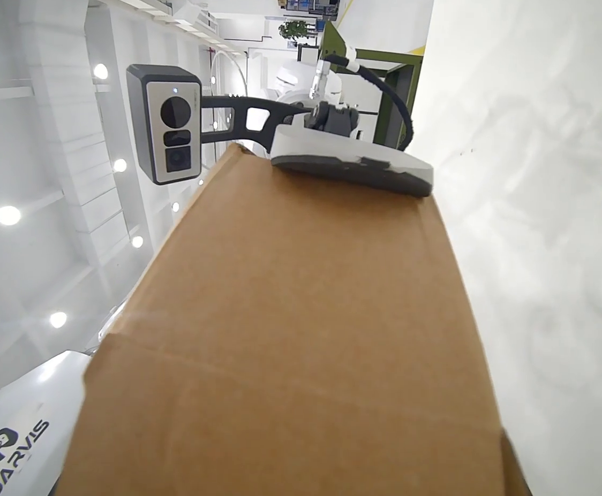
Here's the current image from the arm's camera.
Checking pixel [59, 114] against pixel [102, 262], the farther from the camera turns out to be pixel [102, 262].
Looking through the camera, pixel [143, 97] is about 12 centimeters away.
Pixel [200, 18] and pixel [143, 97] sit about 519 centimeters from each other.
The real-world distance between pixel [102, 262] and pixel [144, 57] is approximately 337 centimeters.
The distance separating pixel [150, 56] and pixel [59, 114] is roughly 174 centimeters.
